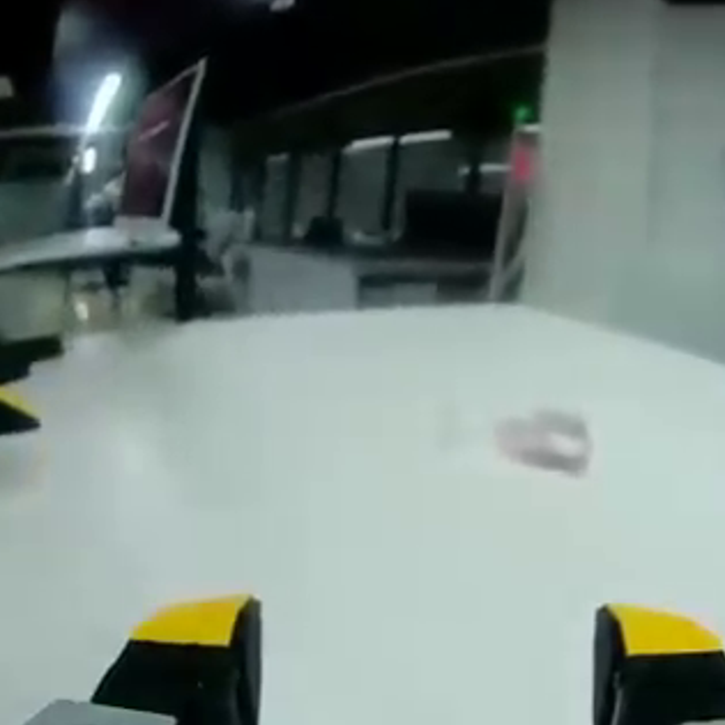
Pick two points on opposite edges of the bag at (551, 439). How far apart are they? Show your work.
Physical size ~ 9.4 cm
Endpoints: (493, 428), (592, 448)
Size in pixels = sqrt((592 - 493)**2 + (448 - 428)**2) = 101 px
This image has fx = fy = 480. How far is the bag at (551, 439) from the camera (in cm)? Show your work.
Depth = focal length * physical size / size in pixels = 480 * 9.4 / 101 = 44.7 cm
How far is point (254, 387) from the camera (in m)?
0.492
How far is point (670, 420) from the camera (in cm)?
49.4
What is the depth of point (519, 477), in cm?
35.8
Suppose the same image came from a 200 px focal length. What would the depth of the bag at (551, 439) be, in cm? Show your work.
Depth = focal length * physical size / size in pixels = 200 * 9.4 / 101 = 18.6 cm
